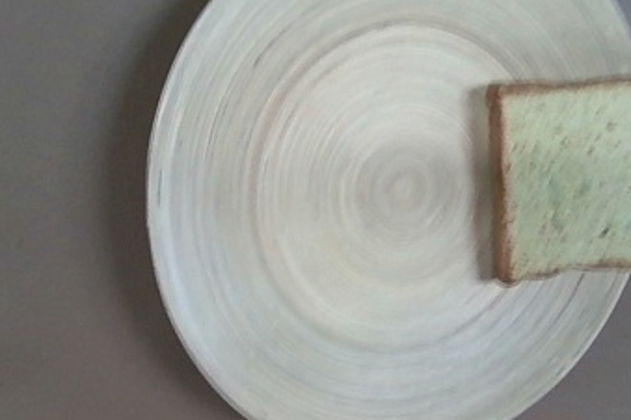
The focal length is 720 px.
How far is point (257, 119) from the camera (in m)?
0.364
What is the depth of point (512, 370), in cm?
45.3
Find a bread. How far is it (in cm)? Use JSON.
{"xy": [617, 170], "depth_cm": 41.3}
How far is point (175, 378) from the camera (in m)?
0.404
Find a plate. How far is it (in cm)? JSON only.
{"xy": [319, 173], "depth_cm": 39.3}
